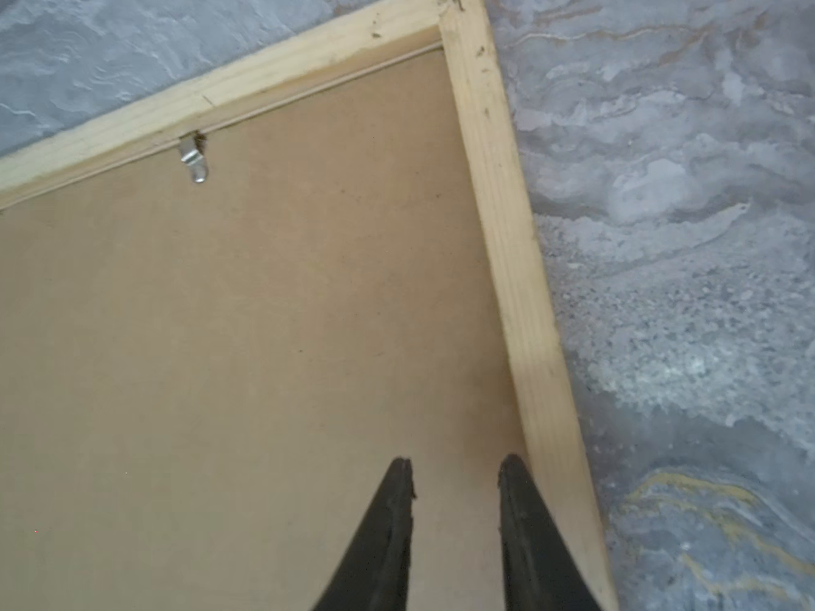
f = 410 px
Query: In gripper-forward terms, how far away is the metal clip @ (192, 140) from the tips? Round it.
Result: 0.10 meters
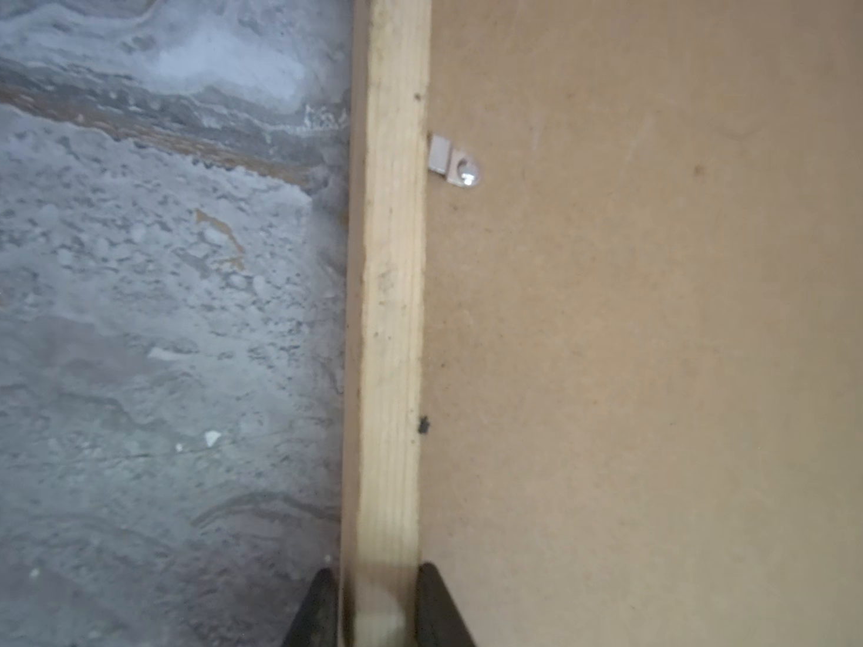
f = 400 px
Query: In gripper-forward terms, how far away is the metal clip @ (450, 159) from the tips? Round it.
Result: 0.05 meters
